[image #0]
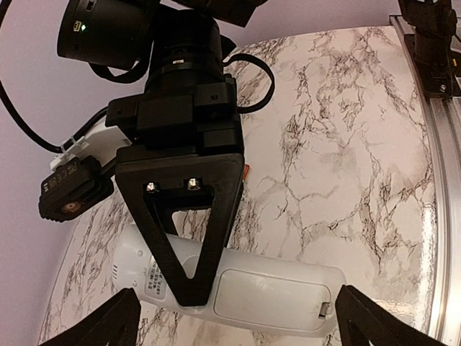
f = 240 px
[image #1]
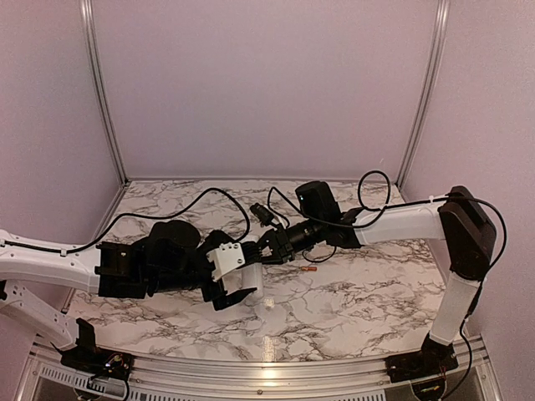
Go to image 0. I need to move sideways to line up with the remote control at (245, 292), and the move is 0.004 m right.
